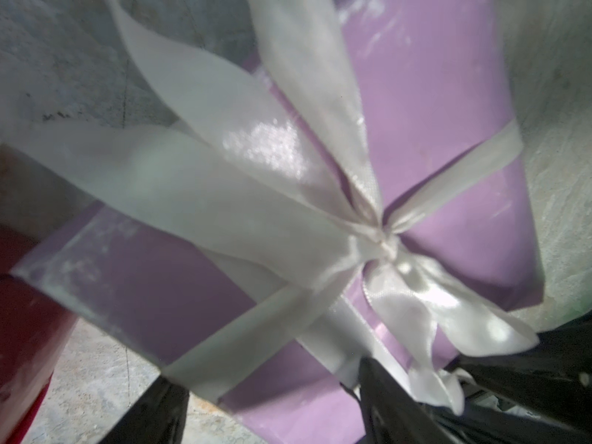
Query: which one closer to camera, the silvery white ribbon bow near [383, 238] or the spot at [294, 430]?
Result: The silvery white ribbon bow near [383, 238]
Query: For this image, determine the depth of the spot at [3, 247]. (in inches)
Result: 3.6 inches
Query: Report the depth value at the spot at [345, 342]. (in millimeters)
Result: 91 millimeters
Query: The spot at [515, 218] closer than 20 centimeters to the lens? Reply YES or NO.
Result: YES
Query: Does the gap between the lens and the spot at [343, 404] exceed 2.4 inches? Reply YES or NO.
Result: YES
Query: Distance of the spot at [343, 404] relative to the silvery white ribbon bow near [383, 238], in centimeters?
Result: 7.2 centimeters
